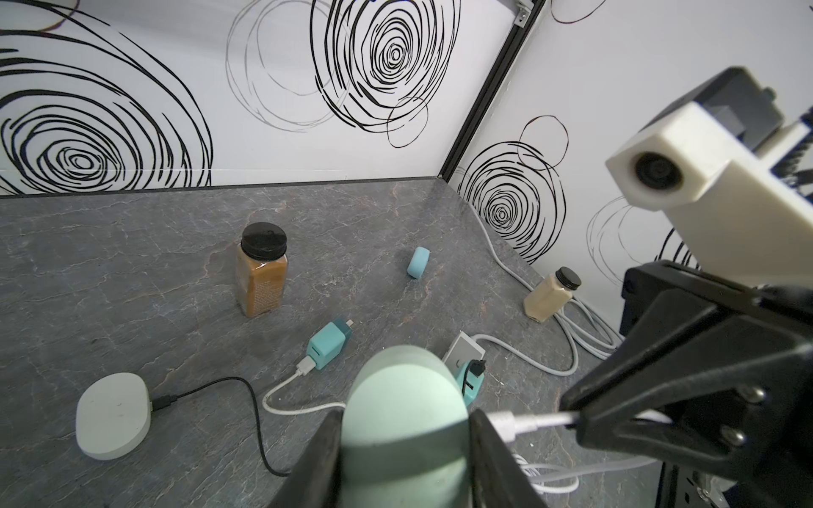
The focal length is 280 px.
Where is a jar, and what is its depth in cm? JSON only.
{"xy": [264, 244], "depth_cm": 28.8}
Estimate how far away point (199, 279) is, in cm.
34.9
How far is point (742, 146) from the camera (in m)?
0.102
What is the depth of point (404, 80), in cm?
59.4
